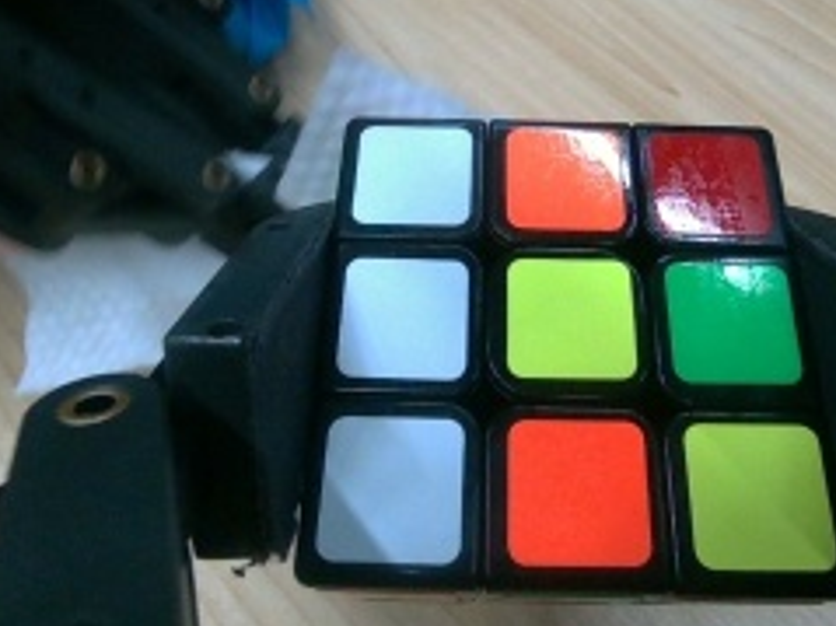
Operator: Looking at the picture, what's the actual width of the scrambled colour cube in cm? Reply in plain English.
Robot: 4.9 centimeters wide.
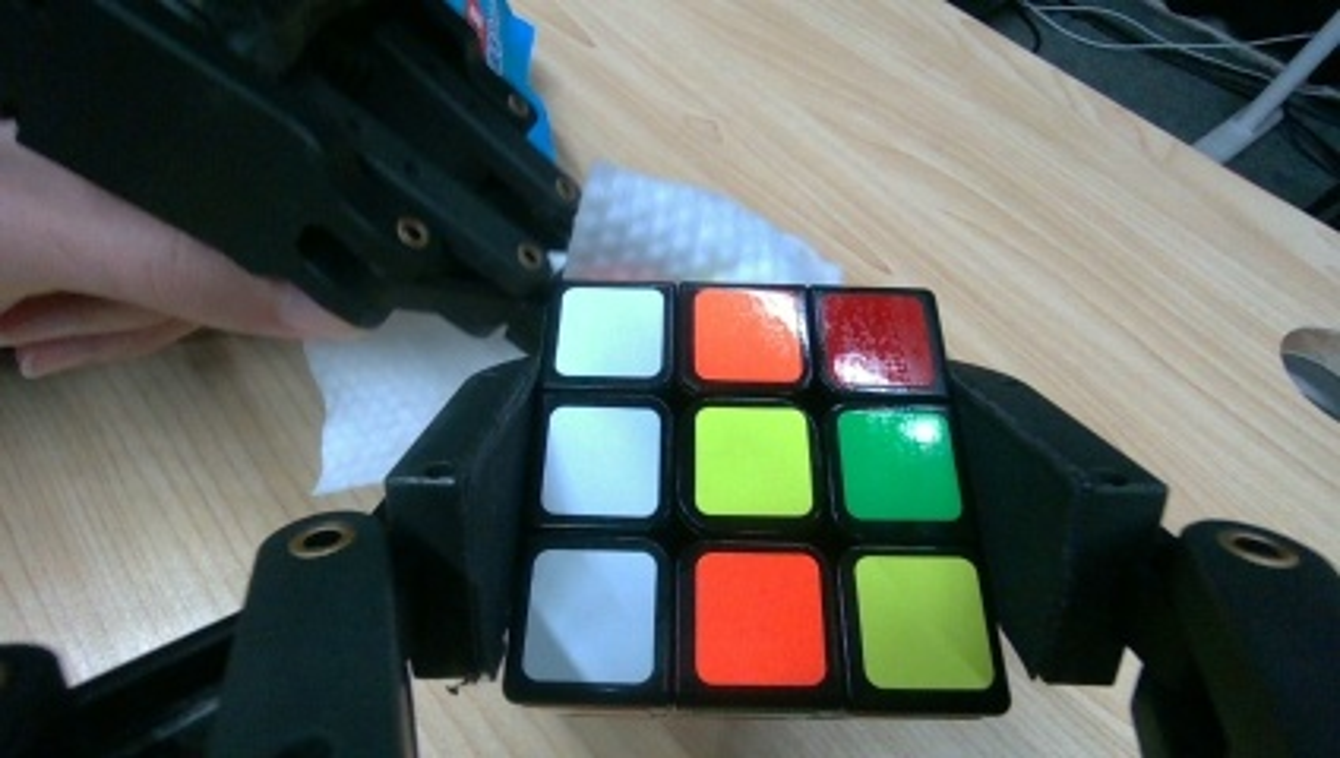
Operator: Looking at the picture, what's the actual width of the glossy square-tiled puzzle cube in cm? Reply in plain English.
Robot: 4.9 centimeters wide.
